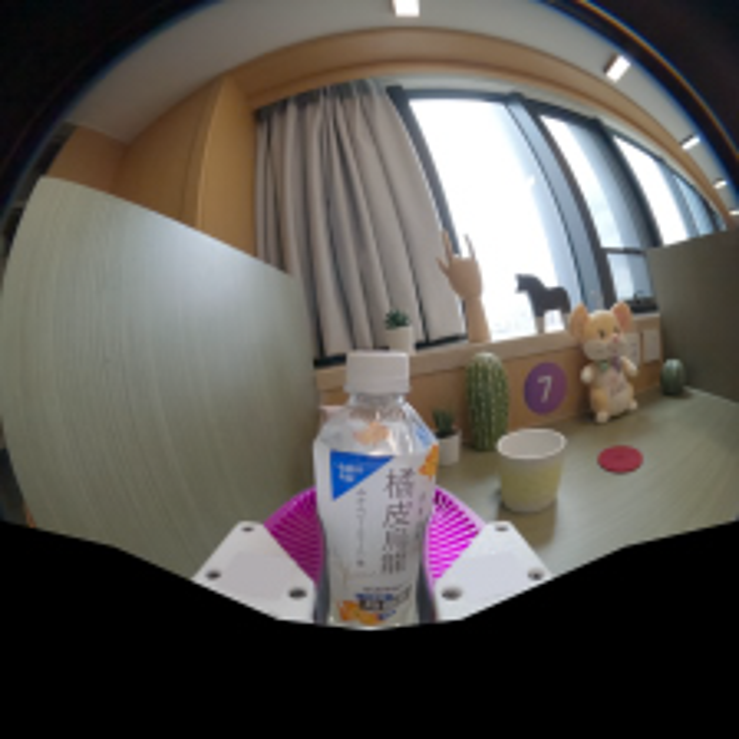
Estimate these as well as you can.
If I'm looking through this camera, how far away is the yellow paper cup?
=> Roughly 0.279 m from the viewpoint.
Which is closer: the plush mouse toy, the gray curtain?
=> The plush mouse toy sits closer.
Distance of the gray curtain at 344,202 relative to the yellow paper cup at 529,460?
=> The distance is about 0.902 m.
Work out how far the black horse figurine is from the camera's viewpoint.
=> 0.604 m, roughly.
